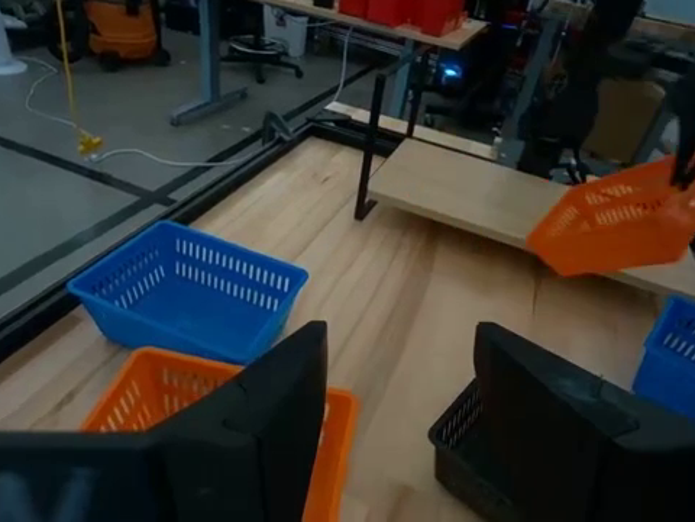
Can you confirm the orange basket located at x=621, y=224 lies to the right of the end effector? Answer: yes
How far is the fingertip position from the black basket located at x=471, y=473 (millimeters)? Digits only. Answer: 219
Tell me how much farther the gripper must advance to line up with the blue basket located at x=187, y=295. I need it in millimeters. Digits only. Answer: 304
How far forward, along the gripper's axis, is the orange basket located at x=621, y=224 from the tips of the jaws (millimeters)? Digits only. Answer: 341
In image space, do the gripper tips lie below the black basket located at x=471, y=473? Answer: no
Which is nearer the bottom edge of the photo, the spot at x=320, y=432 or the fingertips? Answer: the spot at x=320, y=432
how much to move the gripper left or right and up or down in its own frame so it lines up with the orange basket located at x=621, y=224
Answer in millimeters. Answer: right: 235 / down: 61
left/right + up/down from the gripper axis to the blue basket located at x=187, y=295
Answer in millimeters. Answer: left: 179 / down: 120
